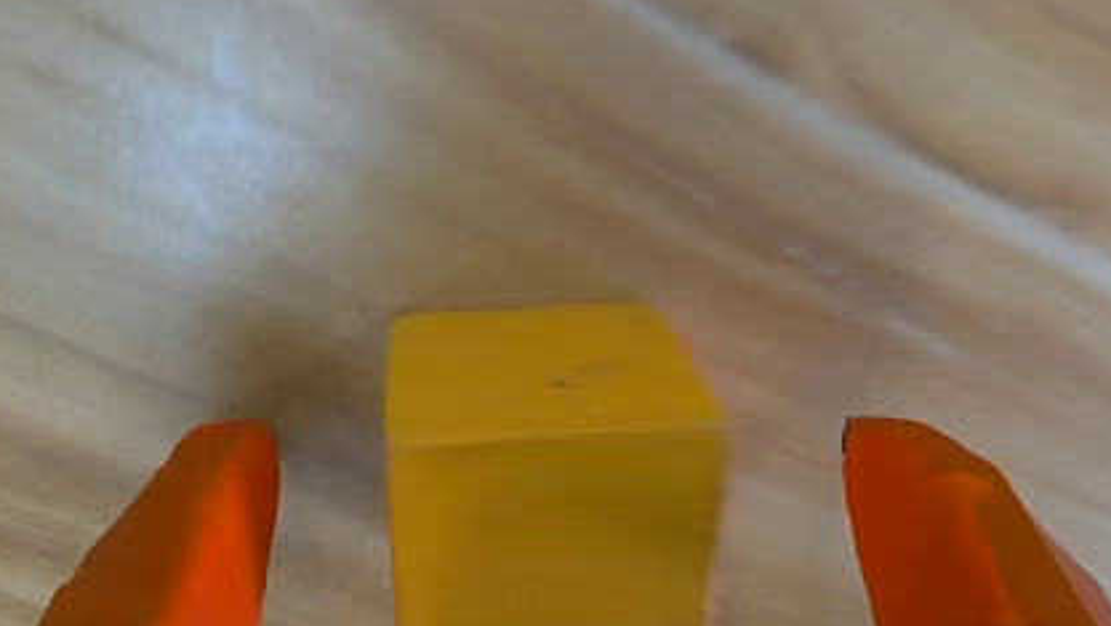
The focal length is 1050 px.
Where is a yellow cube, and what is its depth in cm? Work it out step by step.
Pixel: (555, 435)
Endpoints: (390, 507), (720, 494)
Span in pixels = sqrt((720 - 390)**2 + (507 - 494)**2) = 330 px
Physical span ~ 3.8 cm
Depth = focal length * physical span / span in pixels = 1050 * 3.8 / 330 = 12.1 cm
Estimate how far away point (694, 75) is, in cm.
14.1
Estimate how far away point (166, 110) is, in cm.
13.6
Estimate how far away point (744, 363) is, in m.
0.160
